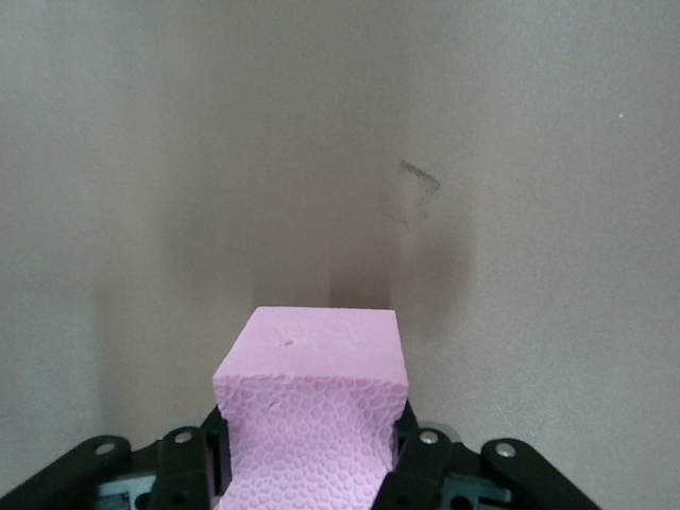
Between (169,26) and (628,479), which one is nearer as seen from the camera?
(628,479)

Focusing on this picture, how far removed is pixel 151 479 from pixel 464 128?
0.539 ft

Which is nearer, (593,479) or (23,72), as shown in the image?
(593,479)

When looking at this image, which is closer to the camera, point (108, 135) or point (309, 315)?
point (309, 315)

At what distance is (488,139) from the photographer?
173 millimetres

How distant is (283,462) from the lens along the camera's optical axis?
0.12 metres

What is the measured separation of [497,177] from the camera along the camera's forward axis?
17.4cm

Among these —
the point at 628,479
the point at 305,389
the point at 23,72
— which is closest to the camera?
the point at 305,389

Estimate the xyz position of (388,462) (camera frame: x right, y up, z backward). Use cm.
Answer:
(1.4, -6.1, -12.4)

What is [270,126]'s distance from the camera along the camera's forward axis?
0.631ft

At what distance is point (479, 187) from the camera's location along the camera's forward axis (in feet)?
0.58

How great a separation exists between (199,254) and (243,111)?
0.07 metres

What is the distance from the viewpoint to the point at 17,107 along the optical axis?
0.22 m

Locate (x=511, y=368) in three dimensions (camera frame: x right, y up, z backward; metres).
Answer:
(0.075, -0.048, -0.182)

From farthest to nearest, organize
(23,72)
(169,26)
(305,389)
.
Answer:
(23,72) → (169,26) → (305,389)

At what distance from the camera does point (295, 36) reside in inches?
7.27

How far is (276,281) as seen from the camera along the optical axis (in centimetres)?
20.1

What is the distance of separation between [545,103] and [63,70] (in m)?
0.23

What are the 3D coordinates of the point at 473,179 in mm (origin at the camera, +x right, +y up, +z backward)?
(56, 34, -176)

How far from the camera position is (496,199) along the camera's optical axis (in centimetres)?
17.5

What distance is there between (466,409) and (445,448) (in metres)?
0.10

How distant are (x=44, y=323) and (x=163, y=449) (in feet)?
0.62

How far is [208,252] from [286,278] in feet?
0.14
